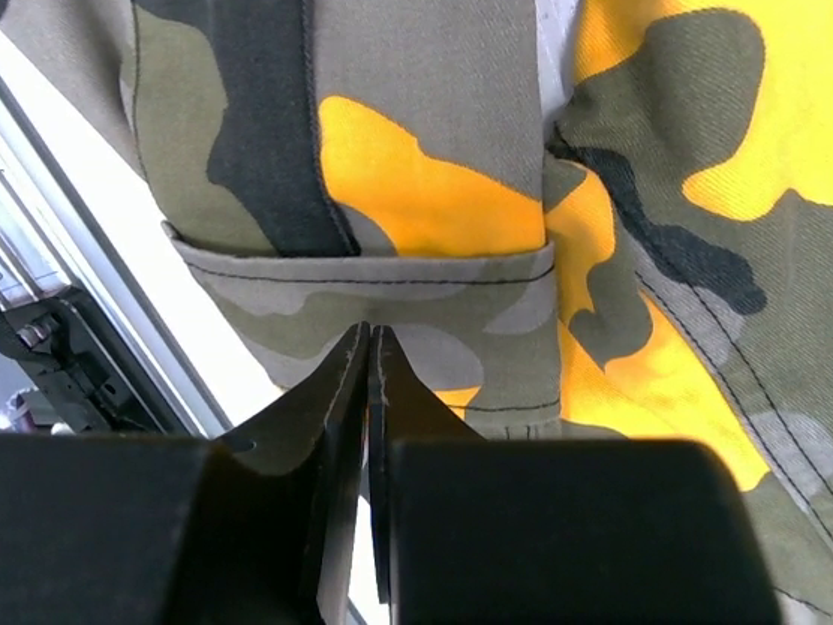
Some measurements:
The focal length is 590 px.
- the trousers @ (409, 296) separation from fingertips: 1.5 cm
